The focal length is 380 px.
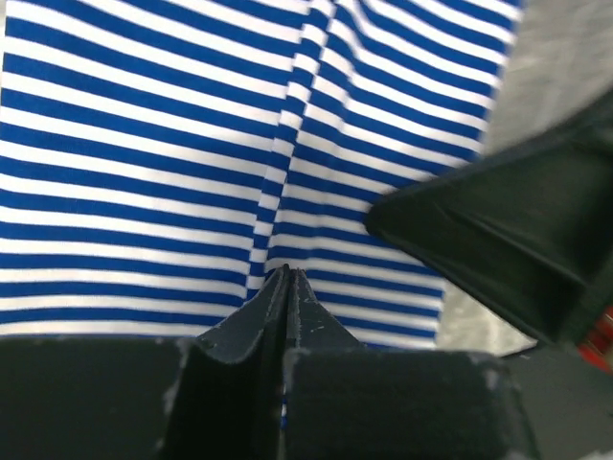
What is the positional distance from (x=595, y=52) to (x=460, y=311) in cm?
15.7

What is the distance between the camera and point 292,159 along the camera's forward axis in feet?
0.48

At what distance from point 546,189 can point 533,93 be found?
10.4 cm

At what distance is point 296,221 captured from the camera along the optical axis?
155 millimetres

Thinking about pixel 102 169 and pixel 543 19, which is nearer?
pixel 102 169

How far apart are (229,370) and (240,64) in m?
0.12

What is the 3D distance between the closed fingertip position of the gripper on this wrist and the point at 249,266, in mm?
17

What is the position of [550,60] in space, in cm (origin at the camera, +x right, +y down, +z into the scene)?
(12.5, -8.7, 18.9)

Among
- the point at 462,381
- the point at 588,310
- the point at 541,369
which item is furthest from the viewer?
the point at 541,369

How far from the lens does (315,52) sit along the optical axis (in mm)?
139

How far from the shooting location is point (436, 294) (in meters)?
0.19

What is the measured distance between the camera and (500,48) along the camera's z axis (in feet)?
0.55

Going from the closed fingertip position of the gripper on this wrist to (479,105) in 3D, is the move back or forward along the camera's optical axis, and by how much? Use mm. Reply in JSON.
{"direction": "forward", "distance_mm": 22}

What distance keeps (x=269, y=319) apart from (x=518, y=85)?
0.577 feet

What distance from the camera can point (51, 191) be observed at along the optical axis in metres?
0.12

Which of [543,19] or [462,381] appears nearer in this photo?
[462,381]

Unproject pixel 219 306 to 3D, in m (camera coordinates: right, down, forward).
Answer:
(-0.035, 0.030, 0.152)

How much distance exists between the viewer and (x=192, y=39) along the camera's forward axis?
126mm

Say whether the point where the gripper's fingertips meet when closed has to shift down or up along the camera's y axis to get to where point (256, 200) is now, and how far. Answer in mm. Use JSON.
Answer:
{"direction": "up", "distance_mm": 30}

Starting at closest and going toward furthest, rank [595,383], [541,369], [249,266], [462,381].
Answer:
[462,381] < [249,266] < [541,369] < [595,383]

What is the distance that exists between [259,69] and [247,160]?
33mm

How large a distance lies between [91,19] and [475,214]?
139 mm

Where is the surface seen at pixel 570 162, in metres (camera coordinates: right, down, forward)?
(0.078, -0.021, 0.109)

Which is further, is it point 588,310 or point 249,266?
point 249,266

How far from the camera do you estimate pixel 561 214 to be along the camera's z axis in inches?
4.51

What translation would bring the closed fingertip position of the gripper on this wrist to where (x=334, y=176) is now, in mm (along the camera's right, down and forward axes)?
(18, -41, 7)

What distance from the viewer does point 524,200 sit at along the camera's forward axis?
119mm
